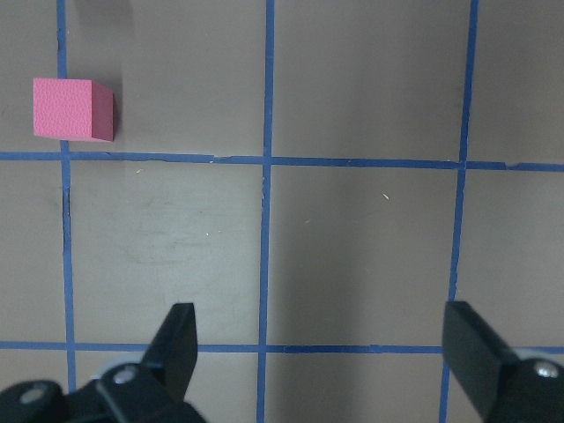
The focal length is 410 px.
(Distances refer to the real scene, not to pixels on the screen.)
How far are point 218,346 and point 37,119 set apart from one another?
332 millimetres

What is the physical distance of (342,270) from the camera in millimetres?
518

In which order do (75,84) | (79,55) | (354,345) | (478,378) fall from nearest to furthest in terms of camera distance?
(478,378) < (75,84) < (79,55) < (354,345)

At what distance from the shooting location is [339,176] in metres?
0.503

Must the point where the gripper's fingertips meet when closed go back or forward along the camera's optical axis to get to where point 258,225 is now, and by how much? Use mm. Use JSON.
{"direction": "forward", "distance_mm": 348}

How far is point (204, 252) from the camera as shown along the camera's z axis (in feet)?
1.668

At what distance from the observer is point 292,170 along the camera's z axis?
500 mm

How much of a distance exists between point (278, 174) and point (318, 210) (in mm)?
67

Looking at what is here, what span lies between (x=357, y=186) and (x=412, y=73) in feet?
0.489

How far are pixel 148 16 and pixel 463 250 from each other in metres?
0.473

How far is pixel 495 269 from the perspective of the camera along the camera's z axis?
525mm

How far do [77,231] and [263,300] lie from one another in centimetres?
24.0

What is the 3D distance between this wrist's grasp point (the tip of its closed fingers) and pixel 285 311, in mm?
373

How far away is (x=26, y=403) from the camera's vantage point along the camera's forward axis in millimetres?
89

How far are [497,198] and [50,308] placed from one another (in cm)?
57.2

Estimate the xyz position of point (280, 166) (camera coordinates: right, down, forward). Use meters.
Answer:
(-0.010, -0.052, 0.499)

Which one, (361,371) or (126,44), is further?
(361,371)

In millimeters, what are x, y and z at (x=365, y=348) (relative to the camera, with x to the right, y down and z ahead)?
(98, 179, 531)

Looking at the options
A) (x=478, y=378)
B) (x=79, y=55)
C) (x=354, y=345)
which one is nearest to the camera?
(x=478, y=378)

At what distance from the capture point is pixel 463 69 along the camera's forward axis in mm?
493

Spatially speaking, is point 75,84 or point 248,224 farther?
point 248,224

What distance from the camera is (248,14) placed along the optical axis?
478 millimetres

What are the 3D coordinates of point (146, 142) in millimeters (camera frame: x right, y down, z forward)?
(-169, -80, 490)

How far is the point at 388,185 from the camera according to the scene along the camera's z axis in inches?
19.95

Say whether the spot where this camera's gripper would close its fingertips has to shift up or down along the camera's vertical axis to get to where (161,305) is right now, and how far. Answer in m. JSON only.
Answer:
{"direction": "down", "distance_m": 0.080}

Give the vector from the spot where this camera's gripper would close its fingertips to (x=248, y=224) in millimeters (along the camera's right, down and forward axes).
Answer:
(-62, -21, 347)
